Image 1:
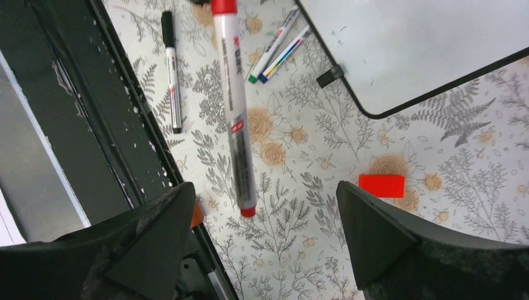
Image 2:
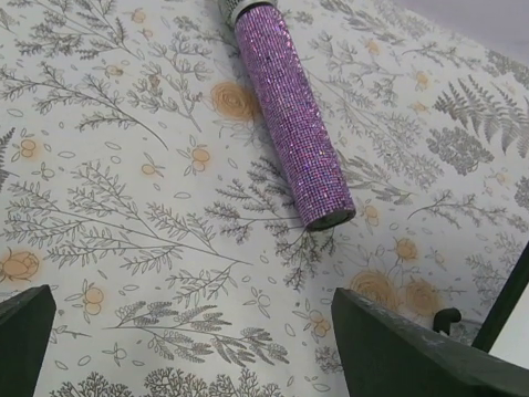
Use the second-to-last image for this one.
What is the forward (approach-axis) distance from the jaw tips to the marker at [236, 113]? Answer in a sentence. Counting only the direction the gripper points, the marker at [236, 113] is ahead of the jaw tips by 9 millimetres.
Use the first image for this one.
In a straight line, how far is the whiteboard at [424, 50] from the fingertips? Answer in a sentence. Distance from the claw tips to the whiteboard at [424, 50] is estimated at 193 millimetres.
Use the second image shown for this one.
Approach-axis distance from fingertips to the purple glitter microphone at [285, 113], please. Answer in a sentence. Measured along the approach axis, the fingertips are short of the purple glitter microphone at [285, 113] by 206 millimetres.
